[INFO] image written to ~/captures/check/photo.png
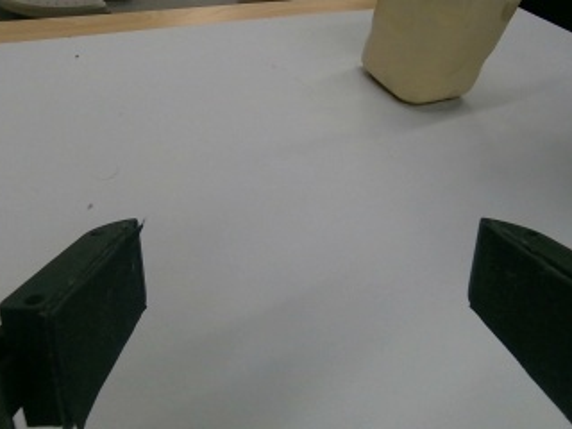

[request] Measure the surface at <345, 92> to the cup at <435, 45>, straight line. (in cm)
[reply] 7.5 centimeters
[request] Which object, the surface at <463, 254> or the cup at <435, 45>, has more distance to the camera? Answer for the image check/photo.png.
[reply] The cup at <435, 45>
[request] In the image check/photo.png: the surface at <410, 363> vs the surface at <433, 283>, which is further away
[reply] The surface at <433, 283>
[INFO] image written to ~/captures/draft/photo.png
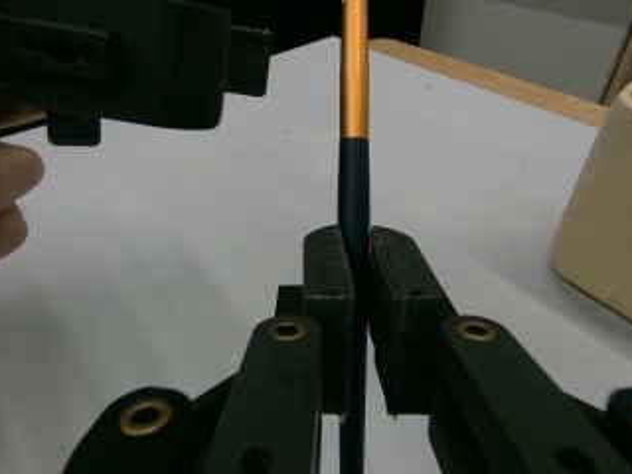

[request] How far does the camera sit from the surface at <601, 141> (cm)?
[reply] 19.8 centimeters
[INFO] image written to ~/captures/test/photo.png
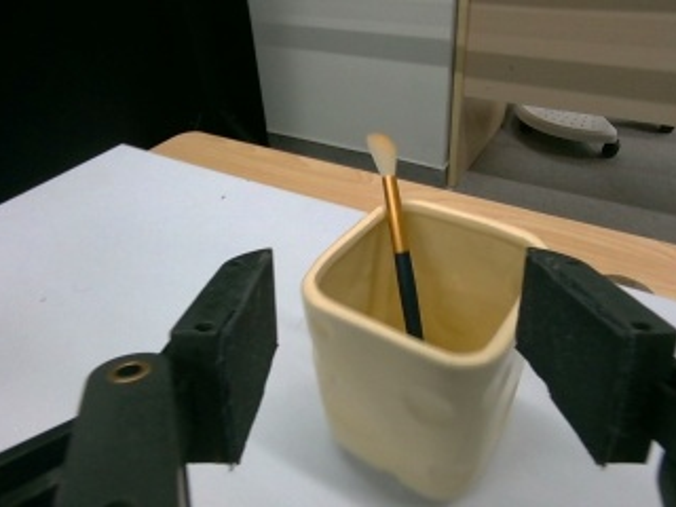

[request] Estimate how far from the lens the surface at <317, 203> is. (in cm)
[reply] 41.9 centimeters
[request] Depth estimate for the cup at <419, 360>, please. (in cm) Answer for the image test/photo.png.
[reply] 14.6 centimeters
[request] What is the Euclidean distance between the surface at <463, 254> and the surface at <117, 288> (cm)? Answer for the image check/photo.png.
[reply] 19.5 centimeters
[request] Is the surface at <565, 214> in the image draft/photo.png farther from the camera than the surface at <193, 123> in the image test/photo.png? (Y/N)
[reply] N
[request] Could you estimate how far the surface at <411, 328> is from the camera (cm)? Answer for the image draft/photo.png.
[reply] 7.3 centimeters
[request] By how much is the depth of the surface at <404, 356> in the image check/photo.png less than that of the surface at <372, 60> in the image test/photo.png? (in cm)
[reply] 123.5 centimeters
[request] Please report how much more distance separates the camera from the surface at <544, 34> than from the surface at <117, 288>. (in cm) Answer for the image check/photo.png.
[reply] 43.2 centimeters
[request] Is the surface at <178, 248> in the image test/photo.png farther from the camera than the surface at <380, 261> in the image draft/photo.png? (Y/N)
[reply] Y
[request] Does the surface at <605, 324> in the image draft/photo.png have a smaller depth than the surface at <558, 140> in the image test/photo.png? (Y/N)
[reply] Y
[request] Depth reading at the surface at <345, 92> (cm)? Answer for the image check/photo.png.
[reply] 32.8 centimeters
